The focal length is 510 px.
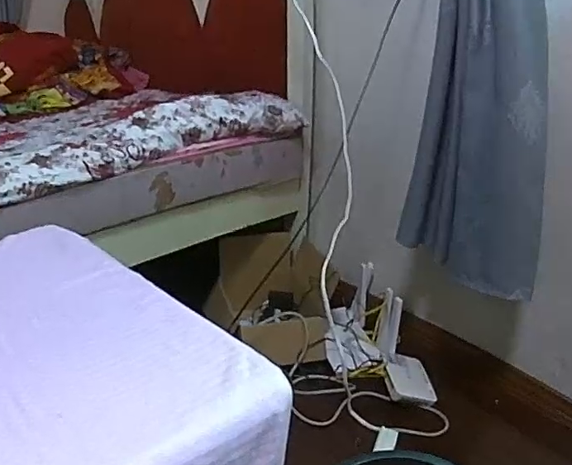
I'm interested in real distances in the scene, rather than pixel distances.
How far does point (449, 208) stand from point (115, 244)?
25.55 inches

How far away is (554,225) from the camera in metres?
0.939

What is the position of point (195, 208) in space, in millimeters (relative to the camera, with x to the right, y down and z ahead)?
(-194, -53, 1091)

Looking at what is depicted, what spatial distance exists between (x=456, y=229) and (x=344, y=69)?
51.4 centimetres

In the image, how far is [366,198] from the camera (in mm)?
1267

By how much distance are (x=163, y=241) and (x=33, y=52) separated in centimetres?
94.2

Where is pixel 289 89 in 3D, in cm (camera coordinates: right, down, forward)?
(1.9, -36.9, 127.4)

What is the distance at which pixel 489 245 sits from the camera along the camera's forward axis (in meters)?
0.862

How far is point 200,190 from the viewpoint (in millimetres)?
1084

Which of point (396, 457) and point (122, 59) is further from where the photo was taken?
point (122, 59)

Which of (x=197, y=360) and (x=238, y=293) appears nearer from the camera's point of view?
(x=197, y=360)

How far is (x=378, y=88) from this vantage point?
3.795 ft

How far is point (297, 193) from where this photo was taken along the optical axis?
133.8 centimetres

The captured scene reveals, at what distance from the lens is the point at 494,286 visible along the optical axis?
0.868m

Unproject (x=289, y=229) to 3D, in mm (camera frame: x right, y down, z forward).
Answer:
(10, -8, 1372)

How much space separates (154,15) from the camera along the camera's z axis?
1.565 metres

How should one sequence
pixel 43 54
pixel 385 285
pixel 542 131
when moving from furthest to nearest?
1. pixel 43 54
2. pixel 385 285
3. pixel 542 131

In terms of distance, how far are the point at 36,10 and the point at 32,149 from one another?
1476 mm

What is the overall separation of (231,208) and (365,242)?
14.22 inches

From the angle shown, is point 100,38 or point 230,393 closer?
point 230,393

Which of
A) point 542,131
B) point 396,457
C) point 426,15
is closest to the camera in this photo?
point 396,457

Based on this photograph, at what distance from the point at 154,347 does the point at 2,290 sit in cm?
24.9

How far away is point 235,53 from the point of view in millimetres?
1361
